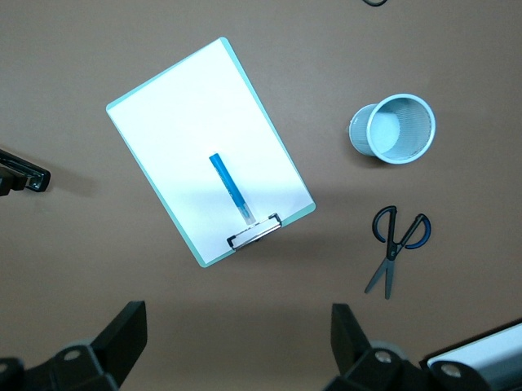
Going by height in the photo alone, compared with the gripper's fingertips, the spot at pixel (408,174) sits higher.
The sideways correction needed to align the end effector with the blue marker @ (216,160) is 59 mm to the left.
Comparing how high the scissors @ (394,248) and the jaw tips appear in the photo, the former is higher.
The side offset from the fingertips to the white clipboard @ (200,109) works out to 85 mm to the left.
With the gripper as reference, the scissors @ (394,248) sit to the right.
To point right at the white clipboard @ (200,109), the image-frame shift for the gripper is up.
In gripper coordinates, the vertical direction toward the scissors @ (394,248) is down.
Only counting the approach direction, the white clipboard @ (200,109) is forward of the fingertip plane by 357 mm.
